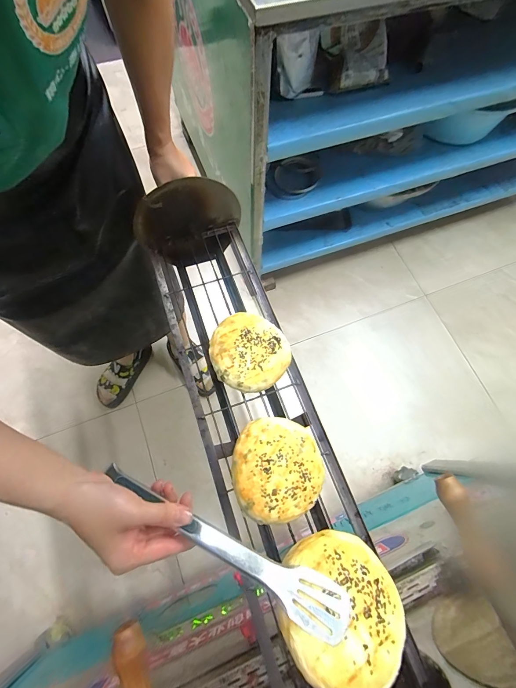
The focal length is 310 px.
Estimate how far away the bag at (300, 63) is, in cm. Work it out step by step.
Opposite edges: (296, 32), (296, 98)
Physical size ≈ 14.5 cm
Size in pixels = 98 - 32 = 66 px
Distance from the camera = focal length × physical size / size in pixels = 310 × 14.5 / 66 = 68.1 cm
